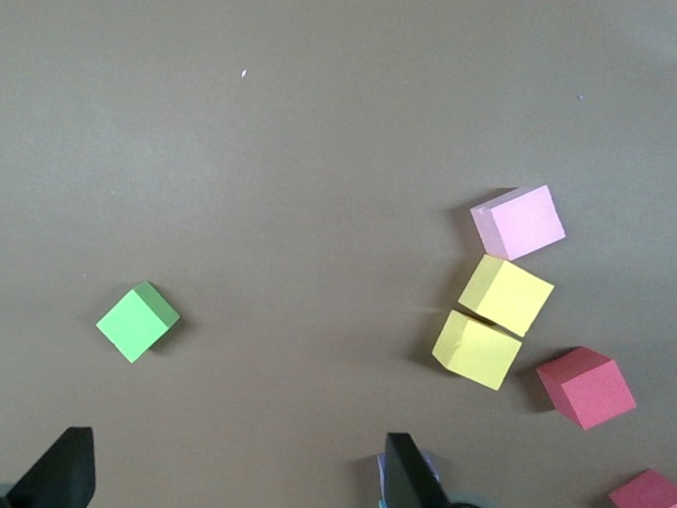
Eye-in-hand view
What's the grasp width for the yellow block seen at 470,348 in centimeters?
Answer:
7.8
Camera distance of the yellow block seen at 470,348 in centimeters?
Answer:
53.4
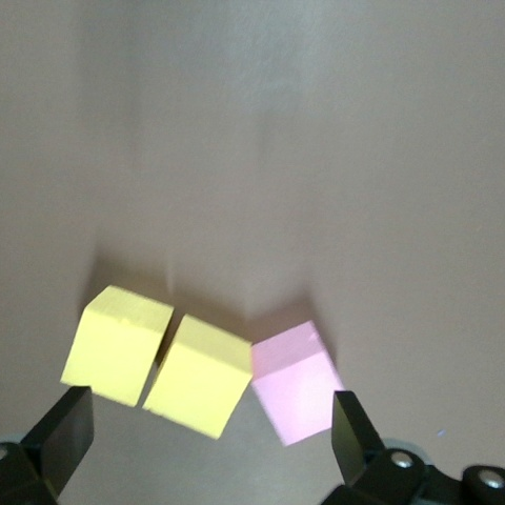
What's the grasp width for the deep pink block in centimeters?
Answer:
6.1
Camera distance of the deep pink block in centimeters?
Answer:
30.3
